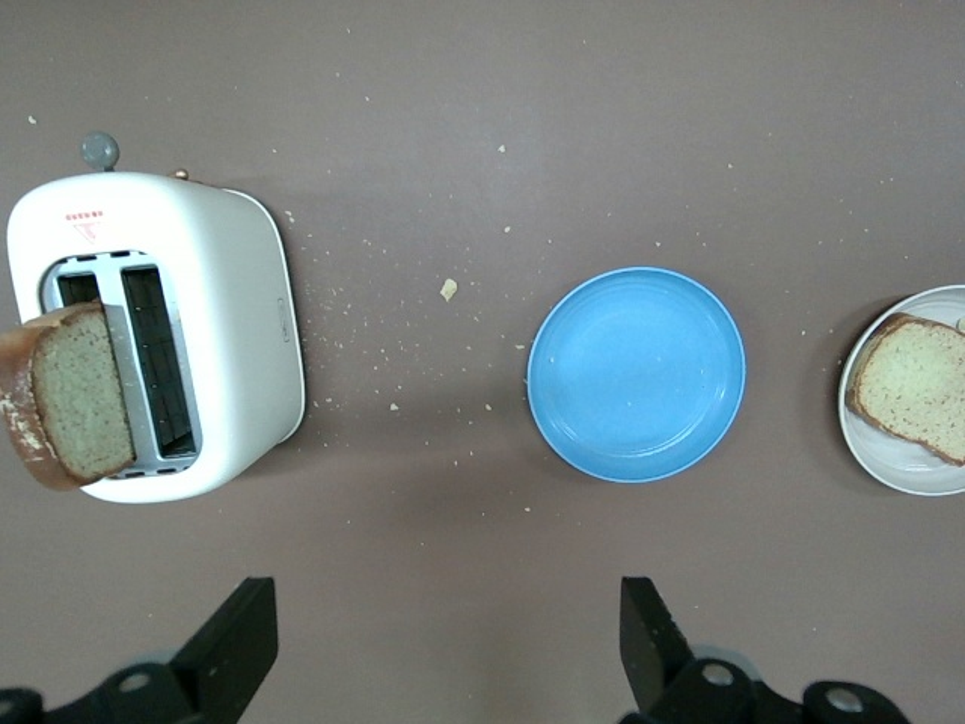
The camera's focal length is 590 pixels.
Input: Seen from the wrist camera, should the robot steer its gripper left or right to approach the toaster?
Output: Left
Input: If you were moving the toaster instead, would you move it left or right, as the camera sees it, to put it dead centre?
Output: Right
